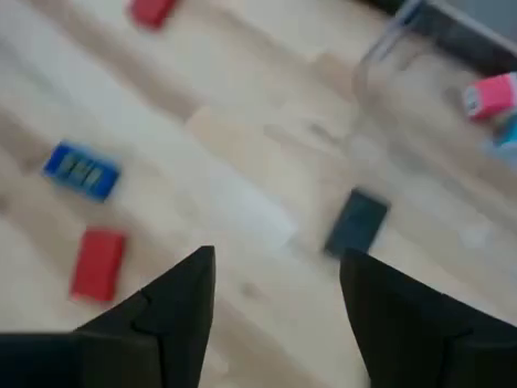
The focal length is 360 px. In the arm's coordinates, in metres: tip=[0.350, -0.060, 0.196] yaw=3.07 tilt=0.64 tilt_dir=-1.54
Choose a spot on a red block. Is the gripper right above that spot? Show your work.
Red block: pixel (102, 252)
Spot straight below the gripper: (275, 288)
Gap right in the picture: about -0.150 m
Gap up in the picture: about 0.030 m
Picture right, in the arm's axes = (cos(yaw), sin(yaw)) = (cos(3.07), sin(3.07)) = (-0.997, 0.072)
Picture up, in the arm's axes = (-sin(yaw), cos(yaw)) = (-0.072, -0.997)
Move = gap right * picture right + gap up * picture up = -0.150 * (-0.997, 0.072) + 0.030 * (-0.072, -0.997) = (0.147, -0.041) m
Target = tip + move = (0.350, -0.060) + (0.147, -0.041) = (0.497, -0.101) m
Distance to move = sqrt(0.147^2 + (-0.041)^2) = 0.153 m
Lined up (within 0.02 m)? 0.153 >= 0.02, so no
